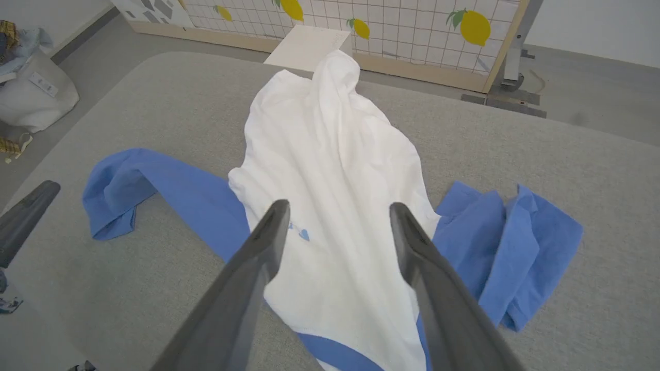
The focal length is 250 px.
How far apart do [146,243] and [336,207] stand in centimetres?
24.2

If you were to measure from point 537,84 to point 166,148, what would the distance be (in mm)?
1053

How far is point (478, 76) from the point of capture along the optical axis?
30.45 inches

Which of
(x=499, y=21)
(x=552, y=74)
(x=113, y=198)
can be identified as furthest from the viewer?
(x=552, y=74)

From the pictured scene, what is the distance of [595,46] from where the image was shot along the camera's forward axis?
0.72m

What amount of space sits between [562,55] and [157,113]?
44.96 inches

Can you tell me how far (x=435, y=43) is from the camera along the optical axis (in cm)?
75.1

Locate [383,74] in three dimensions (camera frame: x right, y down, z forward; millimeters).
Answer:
(195, -403, 928)

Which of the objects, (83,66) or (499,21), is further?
(83,66)

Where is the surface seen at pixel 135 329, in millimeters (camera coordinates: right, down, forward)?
(-213, 158, 268)

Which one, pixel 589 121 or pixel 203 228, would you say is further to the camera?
pixel 589 121

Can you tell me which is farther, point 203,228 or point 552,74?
point 552,74

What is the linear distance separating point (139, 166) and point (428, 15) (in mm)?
782

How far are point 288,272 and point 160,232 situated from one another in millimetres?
182

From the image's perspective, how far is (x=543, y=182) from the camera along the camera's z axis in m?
0.28

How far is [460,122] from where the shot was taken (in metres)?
0.34

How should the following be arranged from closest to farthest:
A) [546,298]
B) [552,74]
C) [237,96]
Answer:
[546,298] → [237,96] → [552,74]

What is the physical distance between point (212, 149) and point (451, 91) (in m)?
0.79

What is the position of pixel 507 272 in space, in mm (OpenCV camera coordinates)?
(142, 71, 202)

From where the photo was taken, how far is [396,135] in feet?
1.05

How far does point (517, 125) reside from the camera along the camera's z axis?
332 millimetres

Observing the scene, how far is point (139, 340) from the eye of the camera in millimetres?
262

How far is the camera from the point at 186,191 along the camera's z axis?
28.6 centimetres
